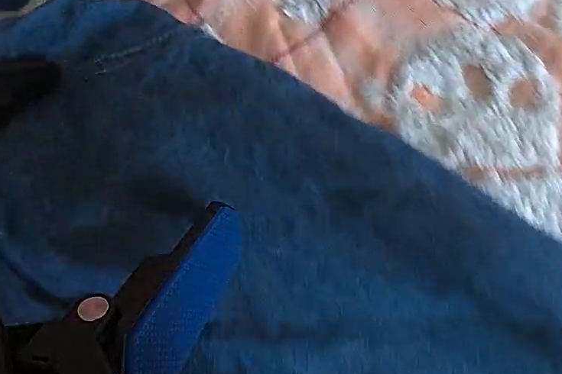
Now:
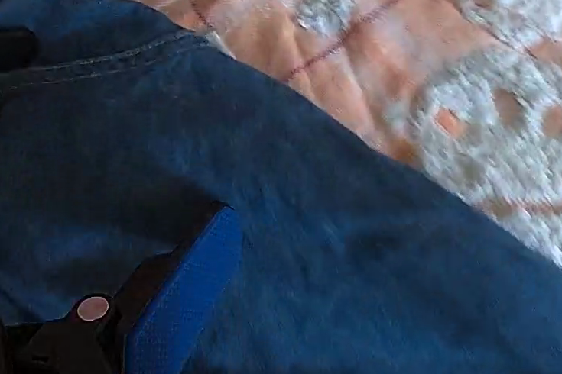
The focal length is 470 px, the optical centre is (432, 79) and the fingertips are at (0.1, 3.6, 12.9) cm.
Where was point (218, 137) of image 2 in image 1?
[214, 114]
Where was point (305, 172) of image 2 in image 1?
[292, 140]
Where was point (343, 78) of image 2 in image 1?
[325, 60]
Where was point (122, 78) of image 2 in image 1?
[129, 70]
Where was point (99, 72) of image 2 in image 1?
[109, 68]
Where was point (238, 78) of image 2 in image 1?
[232, 63]
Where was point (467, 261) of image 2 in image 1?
[443, 220]
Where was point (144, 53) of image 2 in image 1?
[148, 47]
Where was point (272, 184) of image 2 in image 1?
[262, 150]
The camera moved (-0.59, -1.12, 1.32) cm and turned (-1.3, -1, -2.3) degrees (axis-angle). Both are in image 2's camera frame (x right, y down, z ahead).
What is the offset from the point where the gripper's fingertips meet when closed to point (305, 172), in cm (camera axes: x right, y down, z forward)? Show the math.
Match in image 1: (292, 140)
Lens distortion: small
With the camera's turn undone = (292, 140) rotated by (1.3, 1, 2.3) degrees = (299, 123)
Shift in y = 123 - 172 = -49 px
Pixels from centre = 123 - 79 = 44 px
Depth = (focal length * move down - pixels from centre * move ahead) / shift = (470 * (-1.12) - 44 * 1.32) / (-49) = (-526.4 - 58.08) / (-49) = -584.48 / (-49) = 11.9 cm
Right of the camera = (x - centre x) * depth / focal length = (305 - 432) * 11.9 / 470 = -3.2 cm
Down from the camera = (y - centre y) * depth / focal length = (172 - 79) * 11.9 / 470 = 2.4 cm
From the fingertips = (right, down, depth) - fingertips = (-3.2, 2.4, 11.9) - (0.1, 3.6, 12.9) = (-3.3, -1.2, -1.0) cm
Between the fingers? maybe
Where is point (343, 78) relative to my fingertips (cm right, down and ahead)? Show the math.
Match in image 1: (325, 60)
Lens distortion: small
With the camera's turn undone = (325, 60) rotated by (1.3, 1, 2.3) degrees = (335, 45)
Shift in y = 45 - 78 = -33 px
Pixels from centre = 45 - 79 = -34 px
Depth = (focal length * move down - pixels from centre * move ahead) / shift = (470 * (-1.12) - (-34) * 1.32) / (-33) = (-526.4 - (-44.88)) / (-33) = -481.52 / (-33) = 14.6 cm
Right of the camera = (x - centre x) * depth / focal length = (343 - 432) * 14.6 / 470 = -2.8 cm
Down from the camera = (y - centre y) * depth / focal length = (78 - 79) * 14.6 / 470 = 0.0 cm
From the fingertips = (right, down, depth) - fingertips = (-2.8, 0.0, 14.6) - (0.1, 3.6, 12.9) = (-2.9, -3.6, 1.7) cm
Between the fingers? no
